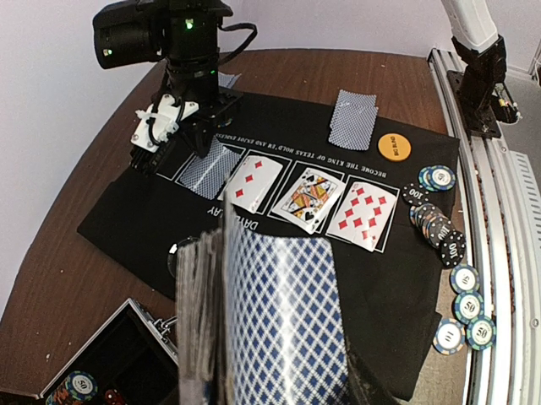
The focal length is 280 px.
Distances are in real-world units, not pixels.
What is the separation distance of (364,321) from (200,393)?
23.8 cm

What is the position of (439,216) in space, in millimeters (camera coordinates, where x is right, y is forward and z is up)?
(190, 300, -7)

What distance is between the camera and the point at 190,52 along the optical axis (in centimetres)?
24.6

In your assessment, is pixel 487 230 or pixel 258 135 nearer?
pixel 487 230

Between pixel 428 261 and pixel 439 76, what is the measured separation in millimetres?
427

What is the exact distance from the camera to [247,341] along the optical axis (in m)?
0.07

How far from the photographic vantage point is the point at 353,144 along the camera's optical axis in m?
0.39

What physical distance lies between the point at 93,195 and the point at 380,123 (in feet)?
1.64

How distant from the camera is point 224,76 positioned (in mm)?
519

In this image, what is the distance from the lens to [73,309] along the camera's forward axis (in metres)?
0.32

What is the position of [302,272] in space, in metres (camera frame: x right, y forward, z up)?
(0.007, 0.082, -0.018)

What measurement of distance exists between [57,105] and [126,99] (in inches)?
7.63

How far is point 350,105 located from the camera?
417 mm

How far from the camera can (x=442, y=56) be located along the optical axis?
52.3 centimetres

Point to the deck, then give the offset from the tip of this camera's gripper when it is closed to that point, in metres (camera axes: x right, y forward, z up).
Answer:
(262, 329), offset (-0.005, -0.019, 0.019)

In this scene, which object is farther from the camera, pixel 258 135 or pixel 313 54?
pixel 313 54

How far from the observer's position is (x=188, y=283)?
0.214ft

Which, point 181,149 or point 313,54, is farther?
point 313,54
